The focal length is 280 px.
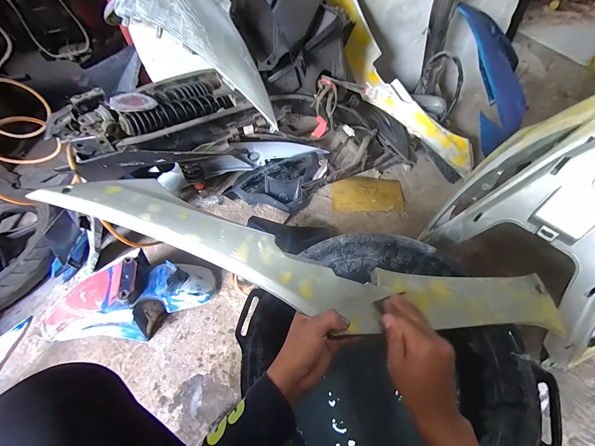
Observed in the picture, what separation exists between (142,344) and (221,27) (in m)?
0.748

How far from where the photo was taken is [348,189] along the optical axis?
3.009 ft

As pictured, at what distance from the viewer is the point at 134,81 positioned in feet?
3.194

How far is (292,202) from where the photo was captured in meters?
0.883

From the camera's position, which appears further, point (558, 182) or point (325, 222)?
point (325, 222)

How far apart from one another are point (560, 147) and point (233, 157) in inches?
32.63

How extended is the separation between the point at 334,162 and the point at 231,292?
58.8 centimetres

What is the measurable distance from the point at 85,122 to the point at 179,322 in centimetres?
50.9

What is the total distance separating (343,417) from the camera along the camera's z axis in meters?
0.537

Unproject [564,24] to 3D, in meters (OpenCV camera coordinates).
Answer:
(1.229, -0.912, 1.269)

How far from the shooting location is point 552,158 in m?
0.456

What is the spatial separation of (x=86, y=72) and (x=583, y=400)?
5.199ft

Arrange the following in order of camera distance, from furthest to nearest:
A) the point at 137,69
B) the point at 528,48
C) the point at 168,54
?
the point at 528,48, the point at 137,69, the point at 168,54

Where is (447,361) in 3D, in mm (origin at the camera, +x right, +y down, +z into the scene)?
(170, 157, 312)

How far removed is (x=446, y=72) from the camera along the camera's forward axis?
1.089 meters

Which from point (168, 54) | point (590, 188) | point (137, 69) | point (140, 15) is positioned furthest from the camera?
point (137, 69)

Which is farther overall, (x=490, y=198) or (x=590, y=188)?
(x=490, y=198)

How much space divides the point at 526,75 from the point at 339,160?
37.89 inches

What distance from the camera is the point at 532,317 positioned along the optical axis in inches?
17.96

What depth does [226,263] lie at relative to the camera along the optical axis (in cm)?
36.2

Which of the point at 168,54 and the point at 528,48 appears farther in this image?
the point at 528,48

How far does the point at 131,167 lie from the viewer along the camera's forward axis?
572mm

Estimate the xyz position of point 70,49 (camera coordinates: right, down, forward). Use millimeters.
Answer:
(-918, -700, 1113)
